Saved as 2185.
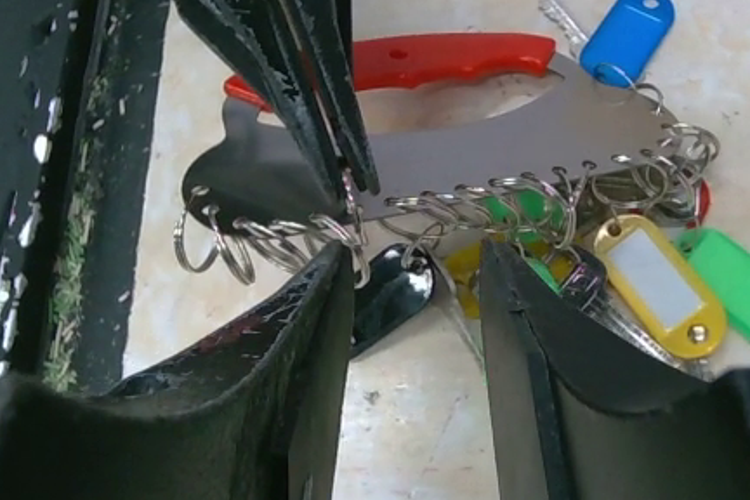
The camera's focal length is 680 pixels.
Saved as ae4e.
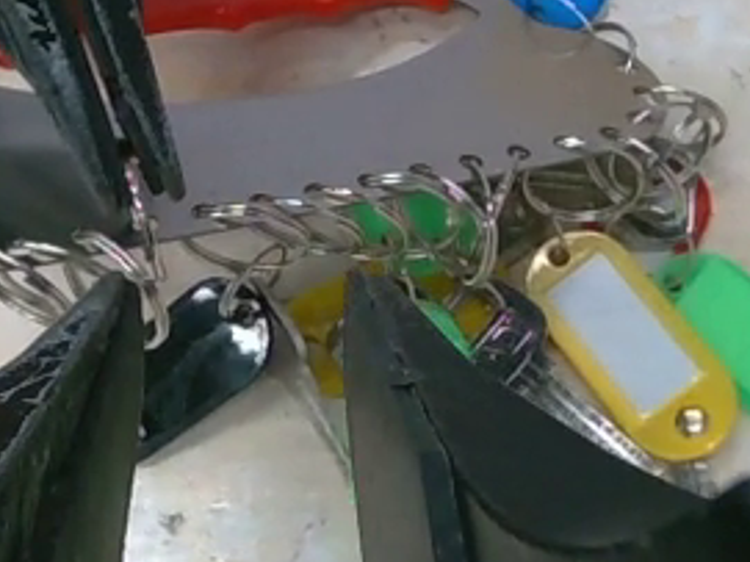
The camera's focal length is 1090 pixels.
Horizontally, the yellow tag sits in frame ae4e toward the right.
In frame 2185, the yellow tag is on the right.
